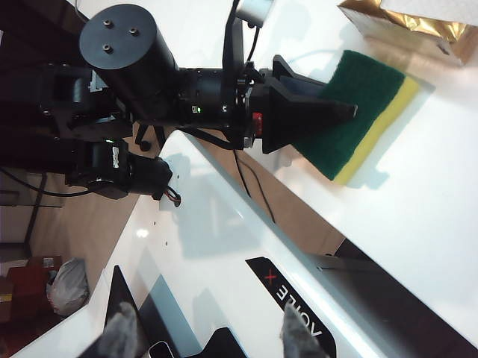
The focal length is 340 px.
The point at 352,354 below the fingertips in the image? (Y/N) Y
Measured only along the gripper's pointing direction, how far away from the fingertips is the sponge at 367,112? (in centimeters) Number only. 20.8
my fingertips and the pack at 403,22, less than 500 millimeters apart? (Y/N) Y
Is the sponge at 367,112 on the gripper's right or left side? right
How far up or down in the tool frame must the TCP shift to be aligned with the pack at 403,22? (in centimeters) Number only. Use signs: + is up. 5.0
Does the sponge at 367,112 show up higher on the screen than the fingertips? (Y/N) Y
